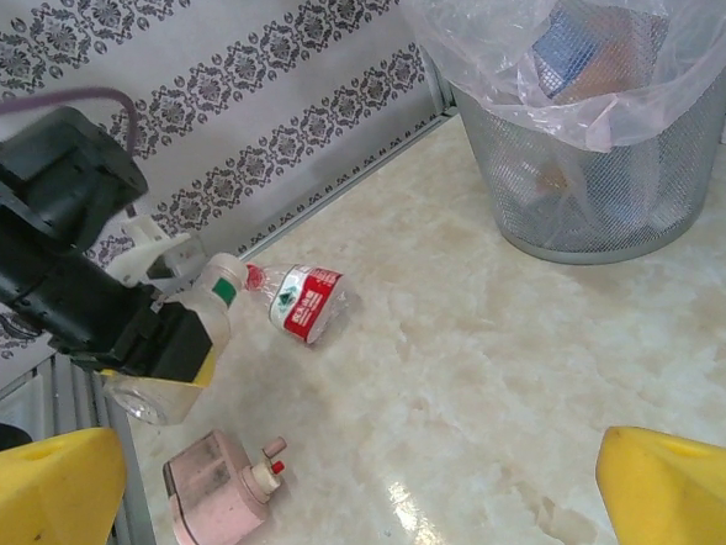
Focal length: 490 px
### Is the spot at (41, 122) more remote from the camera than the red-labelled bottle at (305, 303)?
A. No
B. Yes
A

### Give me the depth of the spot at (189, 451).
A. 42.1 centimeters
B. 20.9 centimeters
A

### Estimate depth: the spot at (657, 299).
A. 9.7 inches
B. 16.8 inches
B

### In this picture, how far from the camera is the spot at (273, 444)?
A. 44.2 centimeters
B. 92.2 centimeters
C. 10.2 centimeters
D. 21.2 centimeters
A

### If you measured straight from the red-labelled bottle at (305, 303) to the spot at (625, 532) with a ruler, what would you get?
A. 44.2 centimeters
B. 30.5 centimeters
A

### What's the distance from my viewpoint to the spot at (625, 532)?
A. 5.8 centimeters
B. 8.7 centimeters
B

